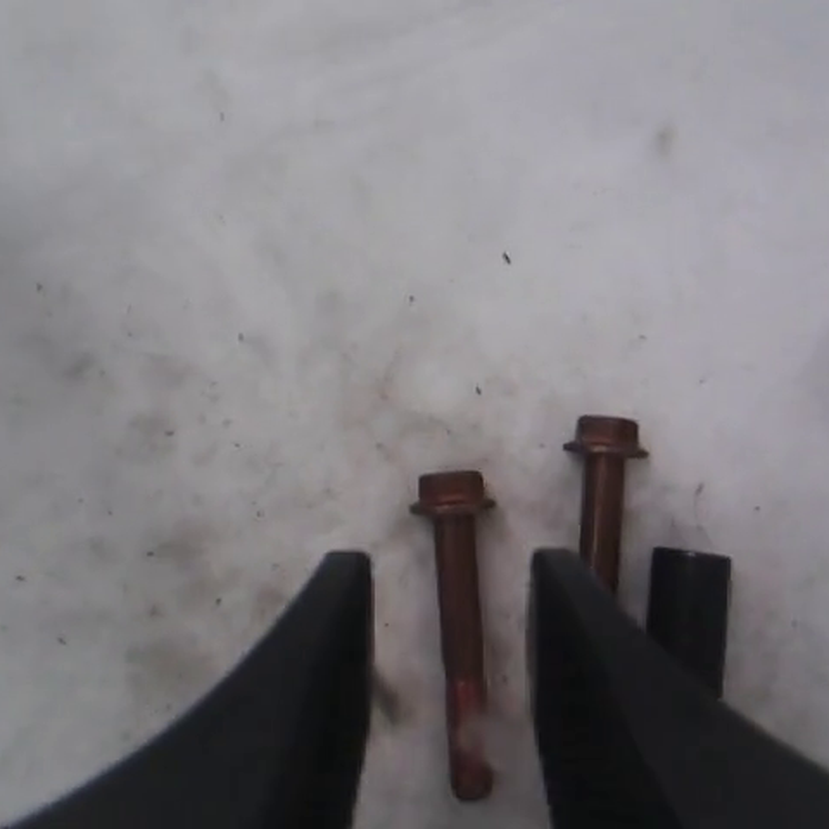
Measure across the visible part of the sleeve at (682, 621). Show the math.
Physical size ≈ 1.7 cm
Edges: (646, 619), (725, 624)
Apparent size = √((725 − 646)² + (624 − 619)²) = 79 px
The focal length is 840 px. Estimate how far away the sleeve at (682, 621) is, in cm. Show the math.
Depth = focal length × physical size / apparent size = 840 × 1.7 / 79 = 18.1 cm
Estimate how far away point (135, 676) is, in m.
0.20
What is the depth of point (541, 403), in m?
0.21
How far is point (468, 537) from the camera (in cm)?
19.5
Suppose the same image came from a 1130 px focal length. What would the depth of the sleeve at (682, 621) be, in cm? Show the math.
Depth = focal length × physical size / apparent size = 1130 × 1.7 / 79 = 24.3 cm
